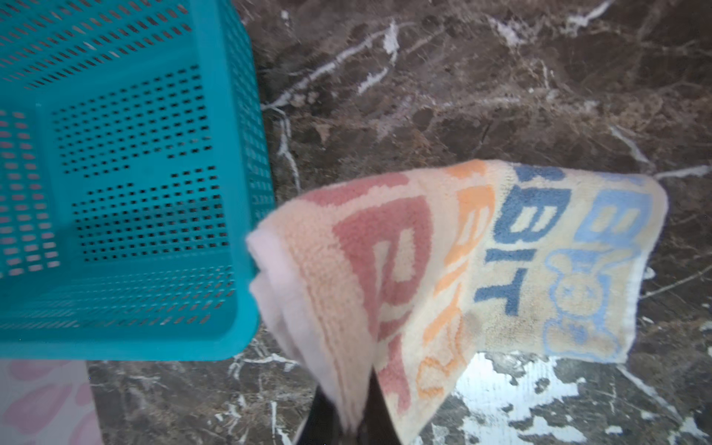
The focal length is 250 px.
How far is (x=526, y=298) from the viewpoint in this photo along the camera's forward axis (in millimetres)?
175

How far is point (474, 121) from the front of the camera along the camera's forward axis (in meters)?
0.195

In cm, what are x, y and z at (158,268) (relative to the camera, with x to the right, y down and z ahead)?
(-19.8, 4.6, 26.3)

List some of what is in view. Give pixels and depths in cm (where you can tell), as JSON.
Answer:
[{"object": "cloth", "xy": [462, 262]}, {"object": "teal basket", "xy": [115, 193], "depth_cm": 27.8}]

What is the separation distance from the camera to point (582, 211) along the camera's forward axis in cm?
15.0

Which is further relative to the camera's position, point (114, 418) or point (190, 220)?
point (114, 418)

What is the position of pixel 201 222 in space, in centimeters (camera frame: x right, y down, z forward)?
(-14.9, 0.0, 25.7)

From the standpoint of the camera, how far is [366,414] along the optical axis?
0.064 meters

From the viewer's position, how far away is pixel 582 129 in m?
0.180

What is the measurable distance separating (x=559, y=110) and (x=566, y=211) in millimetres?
81

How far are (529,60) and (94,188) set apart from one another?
1.442 feet

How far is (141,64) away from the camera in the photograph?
24.5 cm

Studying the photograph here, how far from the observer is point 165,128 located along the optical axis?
257 mm

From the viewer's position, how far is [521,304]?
175 mm

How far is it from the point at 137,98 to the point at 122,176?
8.0 centimetres

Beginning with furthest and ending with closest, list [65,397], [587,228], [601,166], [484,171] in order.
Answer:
[65,397] > [601,166] > [587,228] > [484,171]

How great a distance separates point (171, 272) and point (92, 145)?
16.9 cm
